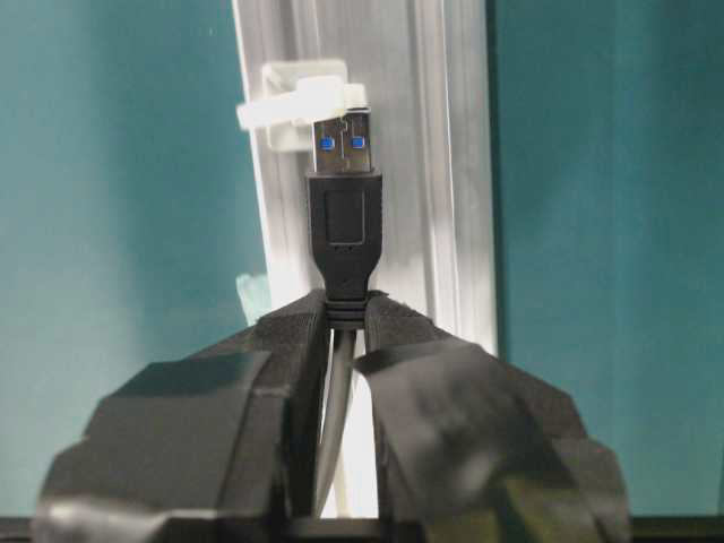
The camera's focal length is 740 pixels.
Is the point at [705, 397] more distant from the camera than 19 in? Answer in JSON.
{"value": false}

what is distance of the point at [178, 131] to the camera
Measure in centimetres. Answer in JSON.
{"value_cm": 20.5}

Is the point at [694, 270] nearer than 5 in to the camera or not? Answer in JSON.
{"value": false}

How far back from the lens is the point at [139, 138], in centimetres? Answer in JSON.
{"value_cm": 20.5}

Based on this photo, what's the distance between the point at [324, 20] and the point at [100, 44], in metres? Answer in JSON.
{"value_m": 0.064}

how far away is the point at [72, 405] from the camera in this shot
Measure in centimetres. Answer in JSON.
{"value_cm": 22.7}

